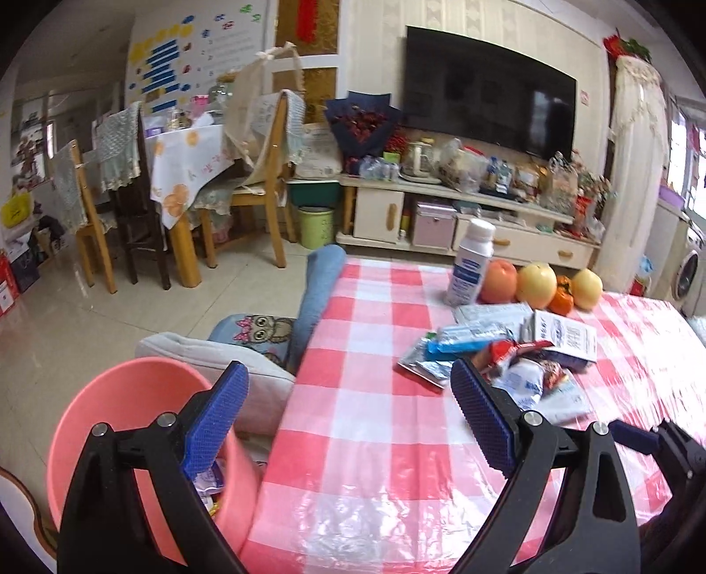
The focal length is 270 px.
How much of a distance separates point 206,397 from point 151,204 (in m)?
1.244

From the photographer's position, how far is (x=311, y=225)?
1532 mm

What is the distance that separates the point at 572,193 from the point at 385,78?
4.432 ft

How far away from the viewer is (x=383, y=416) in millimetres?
239

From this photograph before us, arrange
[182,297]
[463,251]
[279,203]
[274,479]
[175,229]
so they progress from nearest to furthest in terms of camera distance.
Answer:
[274,479] < [463,251] < [175,229] < [182,297] < [279,203]

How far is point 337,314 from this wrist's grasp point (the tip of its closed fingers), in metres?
0.245

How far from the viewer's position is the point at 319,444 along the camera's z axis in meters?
0.210

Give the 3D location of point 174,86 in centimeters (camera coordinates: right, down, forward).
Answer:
(-134.8, -155.8, 131.1)

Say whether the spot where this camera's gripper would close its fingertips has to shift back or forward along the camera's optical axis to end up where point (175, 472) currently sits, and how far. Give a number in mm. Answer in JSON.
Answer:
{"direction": "back", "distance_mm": 85}

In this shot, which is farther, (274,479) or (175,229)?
(175,229)

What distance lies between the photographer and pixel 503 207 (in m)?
1.290

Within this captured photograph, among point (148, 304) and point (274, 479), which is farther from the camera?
point (148, 304)

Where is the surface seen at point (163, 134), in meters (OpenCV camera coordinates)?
(-0.779, -0.648, 0.799)

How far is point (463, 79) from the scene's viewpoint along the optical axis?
113.9 centimetres

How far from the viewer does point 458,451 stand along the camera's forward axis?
0.201 metres

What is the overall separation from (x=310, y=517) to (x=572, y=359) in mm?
357

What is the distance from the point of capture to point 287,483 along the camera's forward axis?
0.174 meters

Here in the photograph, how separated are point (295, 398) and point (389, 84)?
5.584 feet

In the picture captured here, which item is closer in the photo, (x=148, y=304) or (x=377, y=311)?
(x=377, y=311)

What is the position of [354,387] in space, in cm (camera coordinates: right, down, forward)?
(0.6, 10.3, 26.9)

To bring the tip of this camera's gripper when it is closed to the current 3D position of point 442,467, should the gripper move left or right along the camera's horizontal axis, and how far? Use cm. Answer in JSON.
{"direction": "right", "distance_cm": 8.3}

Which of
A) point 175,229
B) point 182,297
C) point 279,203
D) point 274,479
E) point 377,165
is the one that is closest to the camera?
point 274,479

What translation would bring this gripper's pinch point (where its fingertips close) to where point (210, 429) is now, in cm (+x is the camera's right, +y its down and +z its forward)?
(-4.5, 1.2, -5.8)

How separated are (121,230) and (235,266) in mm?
733

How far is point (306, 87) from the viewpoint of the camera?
1317 millimetres

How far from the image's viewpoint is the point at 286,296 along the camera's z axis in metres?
1.217

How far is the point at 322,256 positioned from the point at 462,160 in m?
1.135
